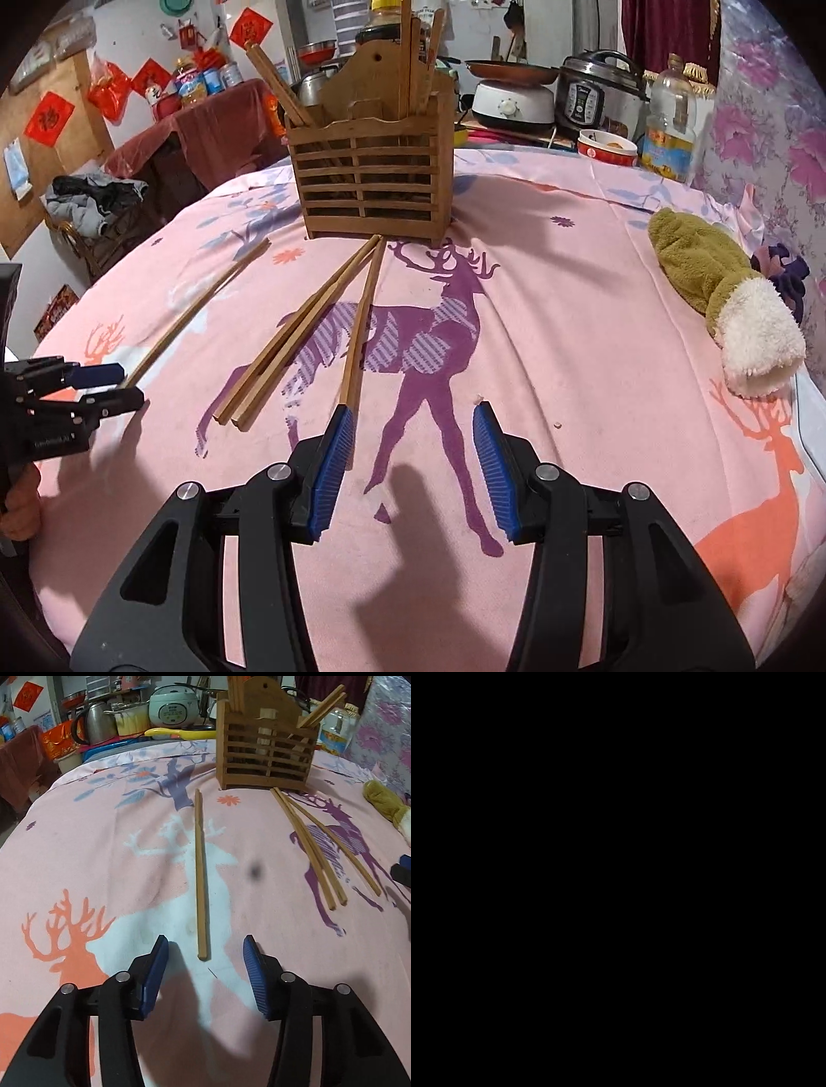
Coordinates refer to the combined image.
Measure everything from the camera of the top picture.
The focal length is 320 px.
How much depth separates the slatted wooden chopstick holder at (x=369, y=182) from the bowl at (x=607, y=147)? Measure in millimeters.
~150 millimeters

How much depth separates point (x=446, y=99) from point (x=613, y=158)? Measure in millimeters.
~195 millimeters

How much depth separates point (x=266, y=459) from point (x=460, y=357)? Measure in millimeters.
~38 millimeters

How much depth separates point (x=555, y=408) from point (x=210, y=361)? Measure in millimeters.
~43 millimeters

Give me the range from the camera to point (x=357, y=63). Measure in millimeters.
~226 millimeters

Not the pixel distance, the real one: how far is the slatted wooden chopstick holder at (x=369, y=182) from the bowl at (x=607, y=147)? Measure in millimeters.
~443 millimeters

